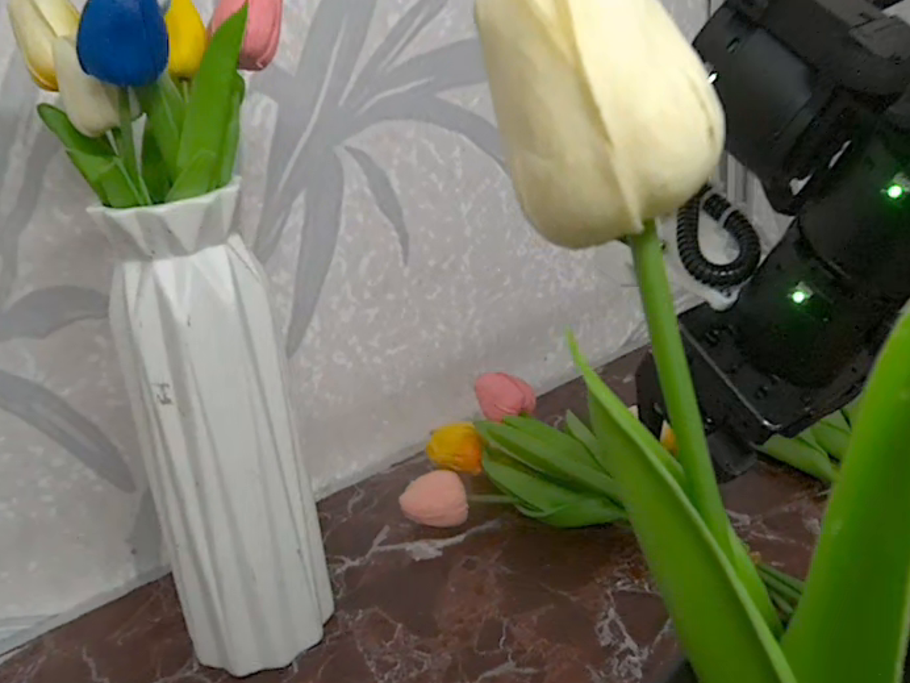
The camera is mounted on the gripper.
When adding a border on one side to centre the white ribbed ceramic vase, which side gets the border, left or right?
Left.

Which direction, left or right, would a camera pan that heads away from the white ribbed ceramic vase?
Right.

